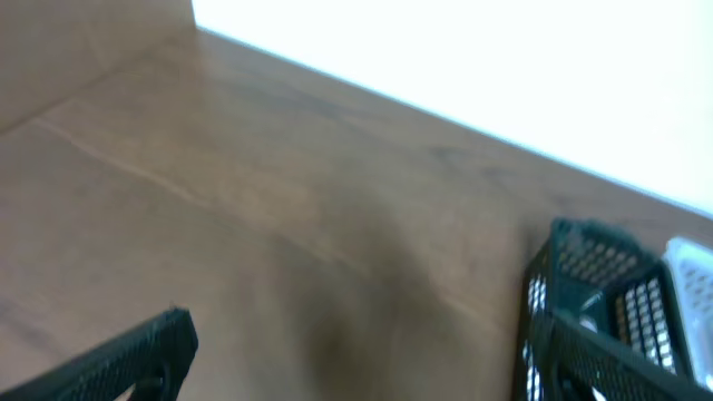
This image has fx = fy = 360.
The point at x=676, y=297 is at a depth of 350 millimeters.
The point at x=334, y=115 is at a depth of 584 millimeters.
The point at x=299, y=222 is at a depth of 442 millimeters.
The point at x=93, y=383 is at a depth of 65 millimeters.
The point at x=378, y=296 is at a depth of 397 millimeters.
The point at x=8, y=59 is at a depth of 438 millimeters.
